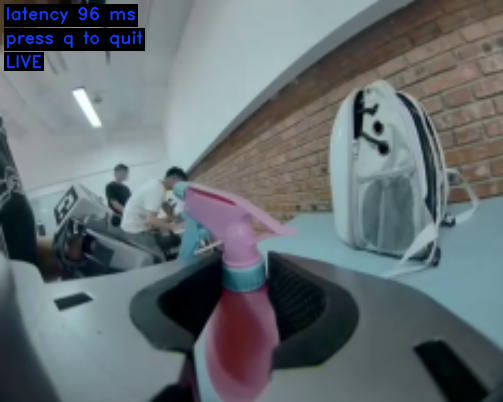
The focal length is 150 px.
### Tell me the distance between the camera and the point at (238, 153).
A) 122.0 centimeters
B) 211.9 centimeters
A

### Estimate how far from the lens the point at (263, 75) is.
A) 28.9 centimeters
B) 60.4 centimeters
B

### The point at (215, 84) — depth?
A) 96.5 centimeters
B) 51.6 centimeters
A

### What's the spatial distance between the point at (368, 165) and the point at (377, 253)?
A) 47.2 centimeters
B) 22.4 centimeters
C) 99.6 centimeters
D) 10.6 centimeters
B

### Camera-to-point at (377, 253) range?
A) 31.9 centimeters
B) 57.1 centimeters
A

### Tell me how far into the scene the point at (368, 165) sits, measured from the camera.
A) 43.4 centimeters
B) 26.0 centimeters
B

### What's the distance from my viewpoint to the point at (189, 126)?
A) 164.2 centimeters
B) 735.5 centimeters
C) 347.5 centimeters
A

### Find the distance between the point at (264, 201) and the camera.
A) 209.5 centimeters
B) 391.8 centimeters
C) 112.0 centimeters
C

